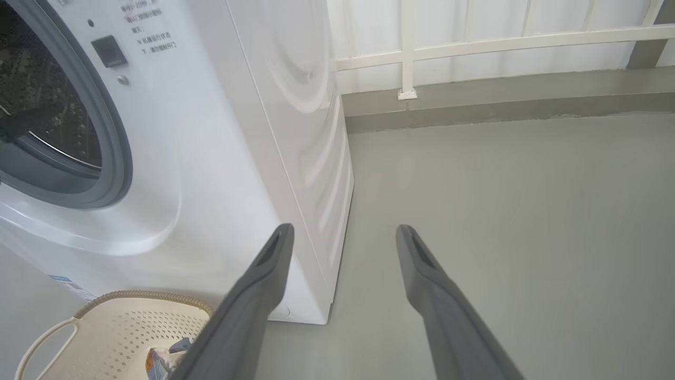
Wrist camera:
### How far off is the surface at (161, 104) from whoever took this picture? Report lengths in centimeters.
Maybe 19.8cm.

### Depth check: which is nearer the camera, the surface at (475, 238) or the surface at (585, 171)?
The surface at (475, 238) is nearer.

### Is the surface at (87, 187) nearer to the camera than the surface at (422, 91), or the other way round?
The surface at (87, 187), it seems.

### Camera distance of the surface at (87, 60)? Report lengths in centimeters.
Depth: 19.9cm.

